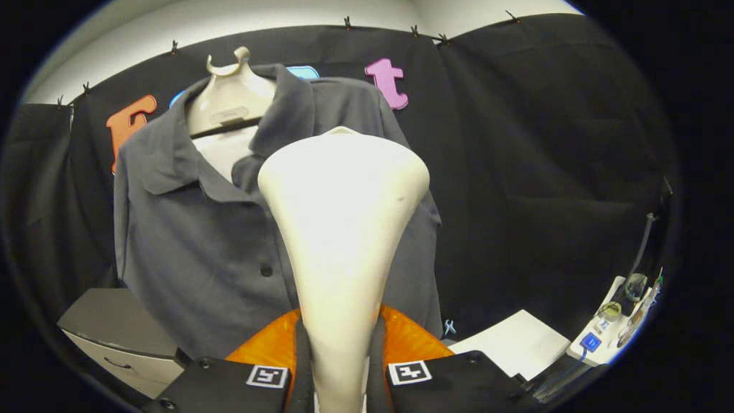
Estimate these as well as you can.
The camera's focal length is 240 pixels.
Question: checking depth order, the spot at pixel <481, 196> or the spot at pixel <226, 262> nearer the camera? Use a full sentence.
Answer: Depth-wise, of the spot at pixel <481, 196> and the spot at pixel <226, 262>, the nearer is the spot at pixel <226, 262>.

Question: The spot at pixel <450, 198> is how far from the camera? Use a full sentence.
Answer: From the lens, the spot at pixel <450, 198> is about 1222 mm away.

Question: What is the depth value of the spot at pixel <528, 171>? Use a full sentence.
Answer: The range from the camera to the spot at pixel <528, 171> is 879 mm.

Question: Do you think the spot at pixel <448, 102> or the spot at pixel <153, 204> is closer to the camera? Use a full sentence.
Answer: Of the spot at pixel <153, 204> and the spot at pixel <448, 102>, the one nearer the lens is the spot at pixel <153, 204>.

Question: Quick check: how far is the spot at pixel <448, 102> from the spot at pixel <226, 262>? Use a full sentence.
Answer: The direct distance between the spot at pixel <448, 102> and the spot at pixel <226, 262> works out to 1261 mm.

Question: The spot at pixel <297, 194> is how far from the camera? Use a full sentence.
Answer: The scene depth at the spot at pixel <297, 194> is 112 mm.

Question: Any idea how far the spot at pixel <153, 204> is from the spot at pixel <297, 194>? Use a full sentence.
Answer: A string stretched from the spot at pixel <153, 204> to the spot at pixel <297, 194> would measure 245 mm.

